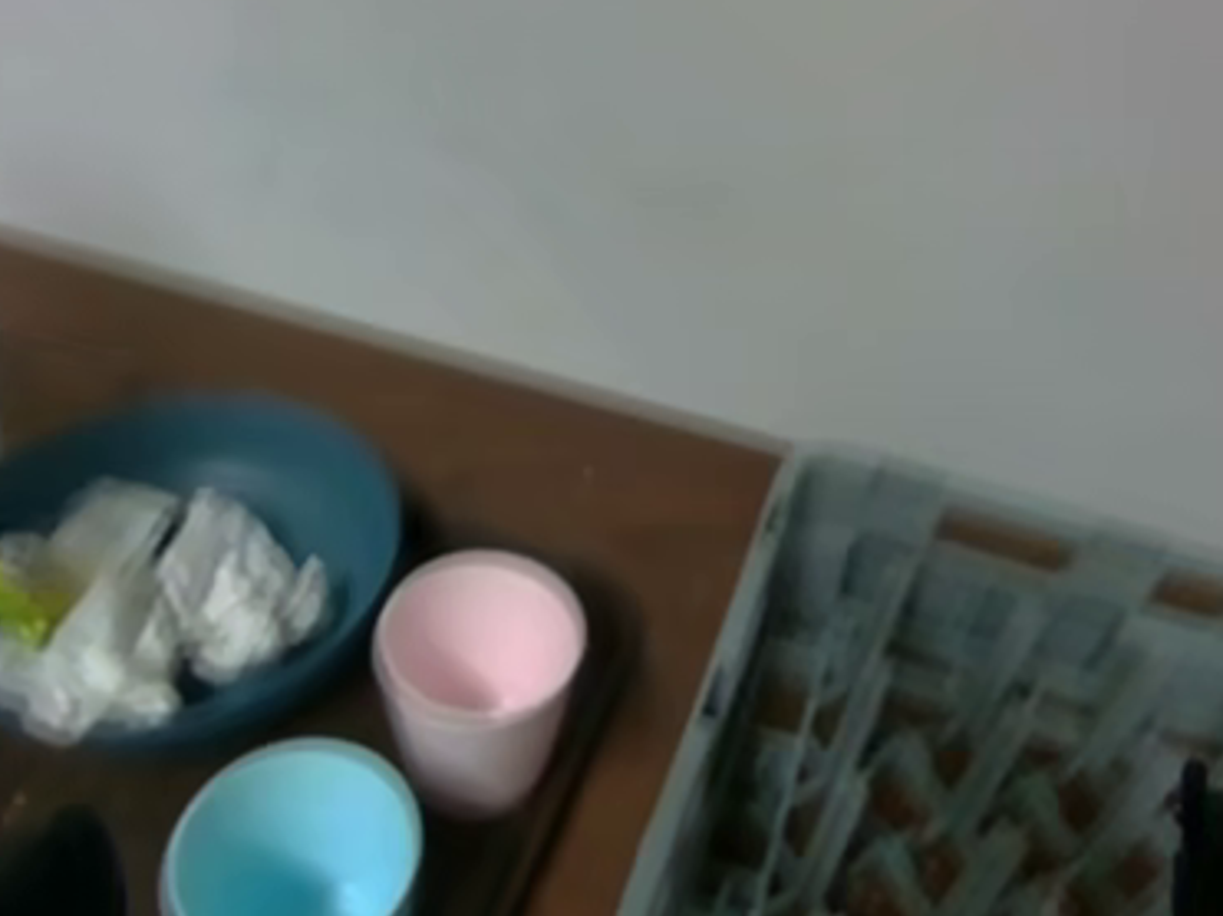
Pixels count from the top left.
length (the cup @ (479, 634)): 0.11 metres
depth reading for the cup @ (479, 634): 0.43 metres
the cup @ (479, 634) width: 0.07 metres
